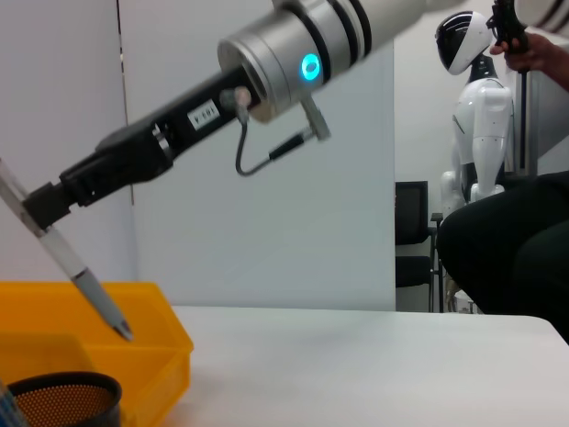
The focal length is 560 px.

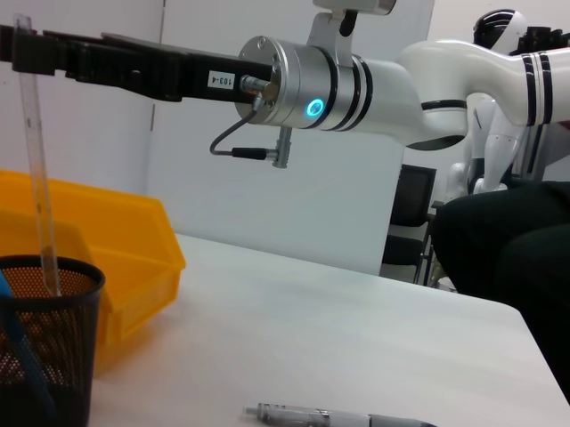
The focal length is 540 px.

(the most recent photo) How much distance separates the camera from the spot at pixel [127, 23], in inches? 30.2
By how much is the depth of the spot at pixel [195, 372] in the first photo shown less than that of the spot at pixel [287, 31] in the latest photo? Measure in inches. 7.6
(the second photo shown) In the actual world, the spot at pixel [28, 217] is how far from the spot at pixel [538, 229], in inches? 37.6
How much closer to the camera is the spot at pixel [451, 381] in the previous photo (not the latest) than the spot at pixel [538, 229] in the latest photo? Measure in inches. 19.5
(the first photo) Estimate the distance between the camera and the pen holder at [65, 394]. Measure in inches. 14.1
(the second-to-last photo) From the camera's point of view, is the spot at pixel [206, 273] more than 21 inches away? yes
